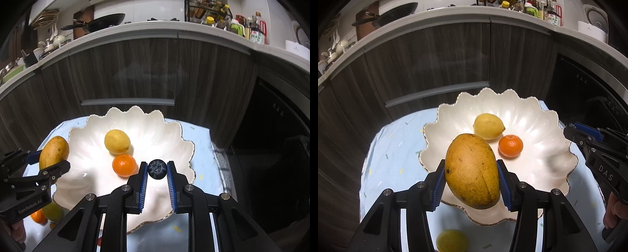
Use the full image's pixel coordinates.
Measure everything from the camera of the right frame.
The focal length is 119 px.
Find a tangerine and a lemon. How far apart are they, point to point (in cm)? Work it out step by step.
Tangerine: pixel (510, 145), depth ≈ 20.2 cm
Lemon: pixel (488, 126), depth ≈ 22.1 cm
Gap across the image ≈ 5.1 cm
Depth gap = 22.1 − 20.2 = 1.9 cm
Straight-line distance = √(gap across the image² + depth gap²) = √(5.1² + 1.9²) = 5.4 cm
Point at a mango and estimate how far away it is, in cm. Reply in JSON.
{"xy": [471, 170], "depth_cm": 9.0}
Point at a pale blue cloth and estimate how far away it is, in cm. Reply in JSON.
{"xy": [395, 139], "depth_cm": 26.9}
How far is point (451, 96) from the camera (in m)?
0.588
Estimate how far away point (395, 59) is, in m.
0.378
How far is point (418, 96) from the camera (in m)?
0.546
